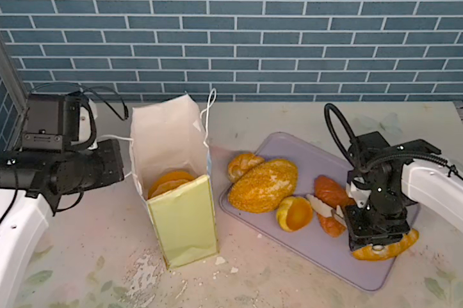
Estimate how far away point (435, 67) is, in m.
1.195
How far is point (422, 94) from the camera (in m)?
1.274
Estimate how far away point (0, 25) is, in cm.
110.2
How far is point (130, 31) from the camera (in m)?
1.118
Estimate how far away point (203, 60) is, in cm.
117.7
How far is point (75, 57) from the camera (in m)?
1.183
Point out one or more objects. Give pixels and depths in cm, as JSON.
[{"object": "white green paper bag", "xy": [170, 135], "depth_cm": 93.2}, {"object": "small golden roll", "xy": [239, 166], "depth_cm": 104.3}]
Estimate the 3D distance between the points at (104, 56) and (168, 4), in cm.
23.2
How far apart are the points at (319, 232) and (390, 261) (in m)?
0.151
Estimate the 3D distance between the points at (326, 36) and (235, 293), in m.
0.628
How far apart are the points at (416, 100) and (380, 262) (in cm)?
53.4
